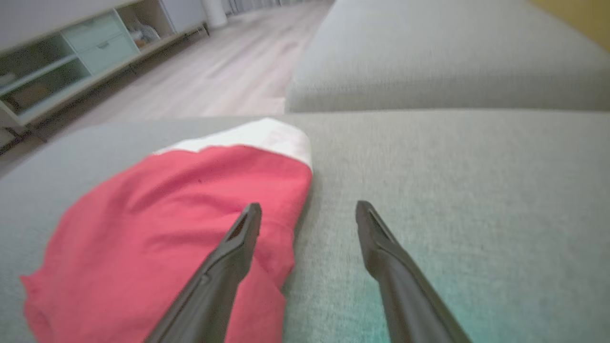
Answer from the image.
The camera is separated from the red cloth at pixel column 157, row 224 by 14 cm.
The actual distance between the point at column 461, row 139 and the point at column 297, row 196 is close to 15 cm.
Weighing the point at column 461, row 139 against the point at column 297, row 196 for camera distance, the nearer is the point at column 297, row 196.
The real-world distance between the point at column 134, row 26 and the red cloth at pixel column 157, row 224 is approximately 276 cm.
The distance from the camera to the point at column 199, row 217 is 14 cm.
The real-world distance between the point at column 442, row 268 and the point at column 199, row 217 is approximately 14 cm.
